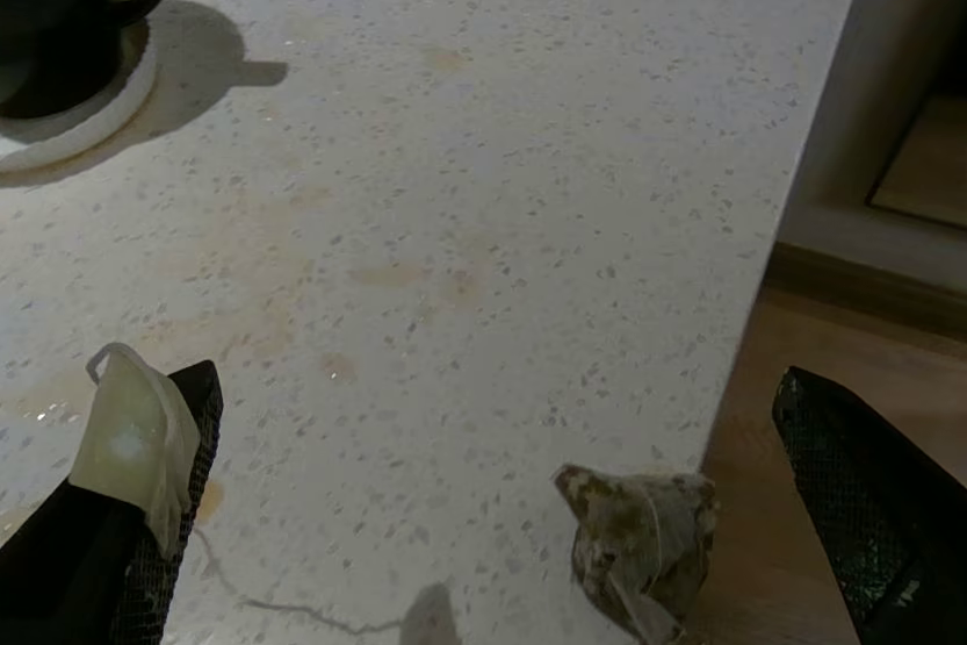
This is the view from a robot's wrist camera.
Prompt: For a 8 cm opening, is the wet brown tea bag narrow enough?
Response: Yes.

